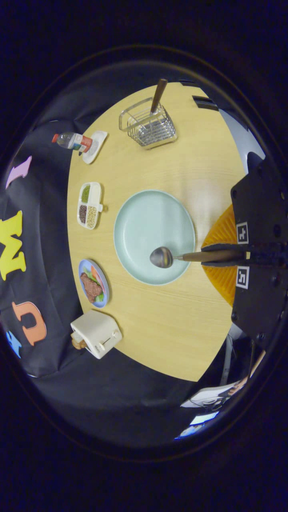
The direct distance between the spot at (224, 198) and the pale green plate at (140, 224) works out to 21 centimetres.
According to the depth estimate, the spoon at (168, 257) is 20 centimetres from the camera.
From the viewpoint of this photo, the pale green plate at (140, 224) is 29 centimetres away.
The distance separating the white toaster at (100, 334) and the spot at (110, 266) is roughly 25 centimetres.
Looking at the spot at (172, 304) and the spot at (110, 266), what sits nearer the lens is the spot at (172, 304).
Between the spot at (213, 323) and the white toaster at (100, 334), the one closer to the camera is the spot at (213, 323).
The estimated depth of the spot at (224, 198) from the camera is 18 centimetres.
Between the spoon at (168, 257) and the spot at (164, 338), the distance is 29 centimetres.
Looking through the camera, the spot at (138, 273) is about 31 centimetres away.
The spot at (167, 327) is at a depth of 31 centimetres.
